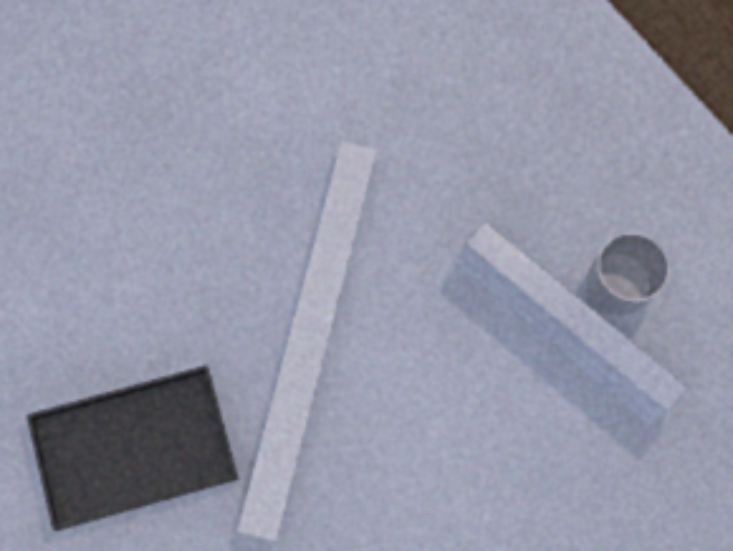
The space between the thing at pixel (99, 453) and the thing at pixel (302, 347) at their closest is 6 mm.
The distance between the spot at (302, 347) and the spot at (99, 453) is 104 mm.
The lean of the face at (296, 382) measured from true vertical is 90 degrees.
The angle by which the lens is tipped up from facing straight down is 17 degrees.
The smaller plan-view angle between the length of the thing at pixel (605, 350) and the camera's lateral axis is 41 degrees.
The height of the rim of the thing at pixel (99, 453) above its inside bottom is 8 mm.
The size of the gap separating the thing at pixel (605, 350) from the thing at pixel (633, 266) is 13 mm.
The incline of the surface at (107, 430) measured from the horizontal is 0 degrees.
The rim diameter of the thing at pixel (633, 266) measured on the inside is 31 mm.
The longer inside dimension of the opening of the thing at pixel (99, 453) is 81 mm.
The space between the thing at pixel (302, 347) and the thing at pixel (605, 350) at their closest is 50 mm.
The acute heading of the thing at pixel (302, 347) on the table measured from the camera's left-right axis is 76 degrees.
